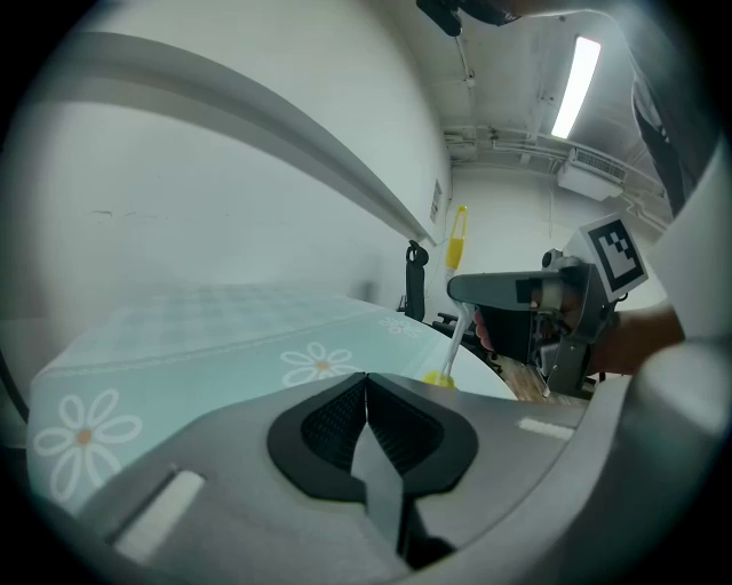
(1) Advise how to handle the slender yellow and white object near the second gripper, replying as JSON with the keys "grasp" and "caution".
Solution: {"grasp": "close the jaws gently around its narrow shaft", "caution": "avoid bumping the other gripper and the hand beside it"}
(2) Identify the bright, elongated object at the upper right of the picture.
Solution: It is a lit strip light on the ceiling.
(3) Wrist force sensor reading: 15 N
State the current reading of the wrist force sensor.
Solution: 15 N
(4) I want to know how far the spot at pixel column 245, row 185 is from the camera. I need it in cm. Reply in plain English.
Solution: From the look of it, the spot at pixel column 245, row 185 is 56.5 cm from the camera.
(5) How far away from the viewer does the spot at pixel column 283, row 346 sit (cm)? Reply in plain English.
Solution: The spot at pixel column 283, row 346 lies at roughly 32.9 cm from the camera.
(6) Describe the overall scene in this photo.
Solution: A fisheye view from a gripper looks across a table covered with a pale blue-green cloth printed with white flowers, beside a white wall. On the right, a person's hand holds another gripper-like device with a black-and-white marker on it, near a slender object with yellow and white parts. The room behind has white walls, exposed pipes on the ceiling and a bright strip light.
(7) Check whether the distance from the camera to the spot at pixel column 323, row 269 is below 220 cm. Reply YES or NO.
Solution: YES
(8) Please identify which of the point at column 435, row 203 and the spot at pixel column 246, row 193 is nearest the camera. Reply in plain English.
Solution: Of the point at column 435, row 203 and the spot at pixel column 246, row 193, the one in front from the camera's view is the spot at pixel column 246, row 193.
